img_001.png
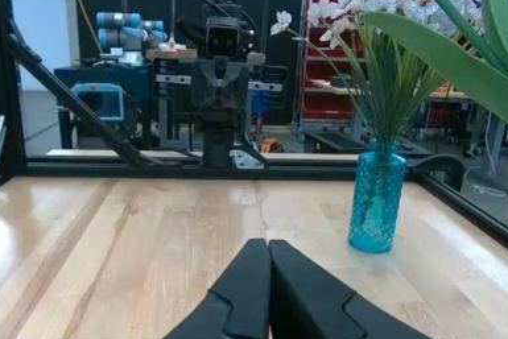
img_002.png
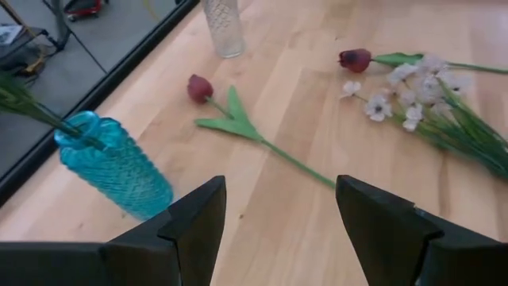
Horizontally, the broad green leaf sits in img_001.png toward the right.
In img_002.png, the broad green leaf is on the right.
